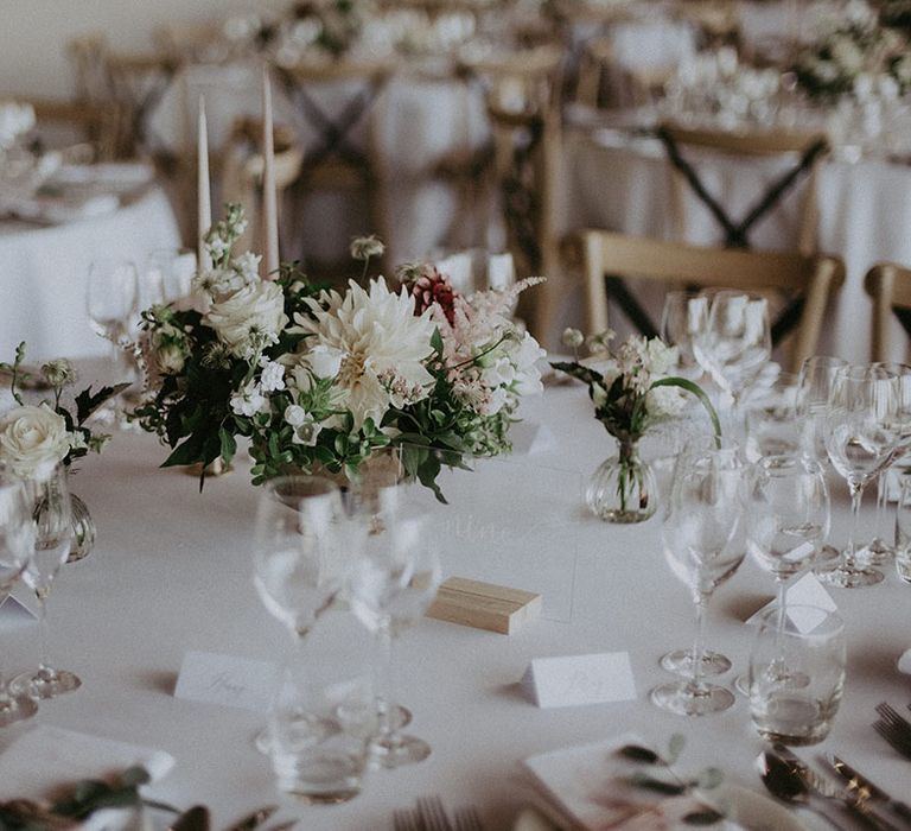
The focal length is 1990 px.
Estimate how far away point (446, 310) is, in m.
1.804
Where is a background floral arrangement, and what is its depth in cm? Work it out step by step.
Position in the image: (331, 369)
Edges: (142, 359), (537, 376)
Span in the image = √((537 - 142)² + (376 - 359)²) = 395 px
Actual span ≈ 34.9 cm
Distance from the camera = focal length × actual span / span in the image = 1990 × 34.9 / 395 = 175.8 cm
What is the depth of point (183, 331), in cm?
177.4
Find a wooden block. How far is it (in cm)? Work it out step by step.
Position in the image: (484, 606)
Edges: (434, 601), (540, 611)
Span in the image = √((540 - 434)² + (611 - 601)²) = 106 px
Actual span ≈ 9.1 cm
Distance from the camera = focal length × actual span / span in the image = 1990 × 9.1 / 106 = 170.8 cm
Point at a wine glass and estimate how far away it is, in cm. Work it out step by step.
Position in the image: (394, 604)
Edges: (392, 766), (396, 486)
Span in the image = √((396 - 392)² + (766 - 486)²) = 280 px
Actual span ≈ 20.4 cm
Distance from the camera = focal length × actual span / span in the image = 1990 × 20.4 / 280 = 145.0 cm
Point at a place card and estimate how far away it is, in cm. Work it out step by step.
Position in the image: (580, 679)
Edges: (522, 683), (631, 677)
Span in the image = √((631 - 522)² + (683 - 677)²) = 109 px
Actual span ≈ 8.7 cm
Distance from the camera = focal length × actual span / span in the image = 1990 × 8.7 / 109 = 158.8 cm
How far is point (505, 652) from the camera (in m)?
1.652
